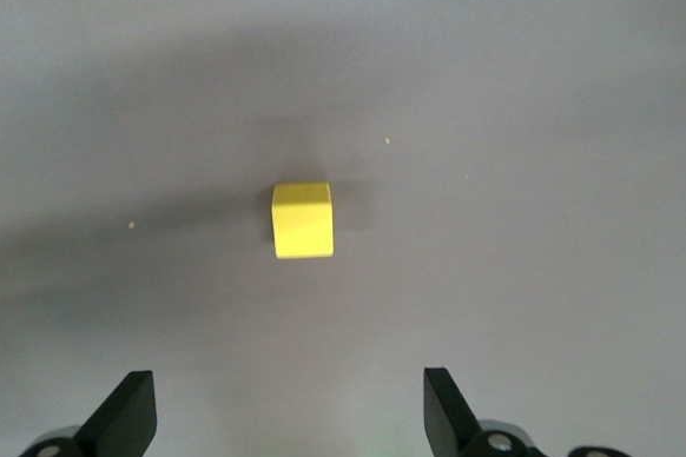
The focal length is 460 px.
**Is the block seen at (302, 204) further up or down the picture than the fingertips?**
Up

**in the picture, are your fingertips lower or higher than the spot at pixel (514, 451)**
Higher

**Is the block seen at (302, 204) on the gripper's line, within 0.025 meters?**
No

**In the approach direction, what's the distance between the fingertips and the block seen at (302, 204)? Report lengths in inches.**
8.5 inches

